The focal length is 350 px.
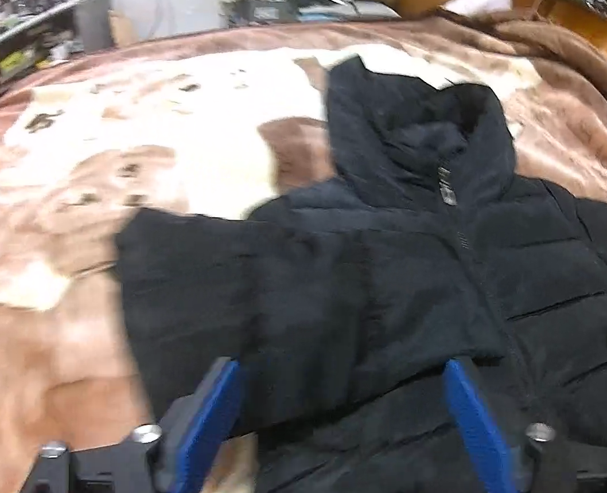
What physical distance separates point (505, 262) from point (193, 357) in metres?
0.312

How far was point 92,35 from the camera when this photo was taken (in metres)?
1.192

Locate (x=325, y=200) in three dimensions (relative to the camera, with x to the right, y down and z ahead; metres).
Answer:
(0.022, -0.048, 0.366)

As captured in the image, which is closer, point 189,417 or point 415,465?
point 189,417

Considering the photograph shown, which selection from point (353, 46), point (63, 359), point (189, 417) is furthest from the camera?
point (353, 46)

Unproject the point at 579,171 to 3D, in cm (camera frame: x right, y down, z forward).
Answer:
(46.0, -13.8, 45.3)

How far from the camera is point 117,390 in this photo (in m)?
0.266

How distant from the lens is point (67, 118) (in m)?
0.600

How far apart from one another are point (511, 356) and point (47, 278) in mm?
494

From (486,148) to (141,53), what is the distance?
0.958 metres

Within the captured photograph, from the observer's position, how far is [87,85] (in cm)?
70.0

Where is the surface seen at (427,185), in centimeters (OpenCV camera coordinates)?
(14.0, -7.1, 38.1)

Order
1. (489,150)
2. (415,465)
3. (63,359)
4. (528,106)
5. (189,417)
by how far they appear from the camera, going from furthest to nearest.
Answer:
(528,106), (489,150), (63,359), (415,465), (189,417)

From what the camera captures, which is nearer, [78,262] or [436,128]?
[78,262]

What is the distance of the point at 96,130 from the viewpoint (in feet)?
1.817

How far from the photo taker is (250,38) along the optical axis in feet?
2.868

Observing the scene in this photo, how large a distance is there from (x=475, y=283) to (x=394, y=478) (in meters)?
0.185

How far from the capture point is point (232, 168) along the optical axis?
17.88 inches

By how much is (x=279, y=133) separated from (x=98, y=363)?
0.381 m

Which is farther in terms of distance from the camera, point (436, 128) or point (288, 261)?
point (436, 128)

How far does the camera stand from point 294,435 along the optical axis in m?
0.222

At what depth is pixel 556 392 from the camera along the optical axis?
23.0 centimetres

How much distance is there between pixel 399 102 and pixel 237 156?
0.261 meters
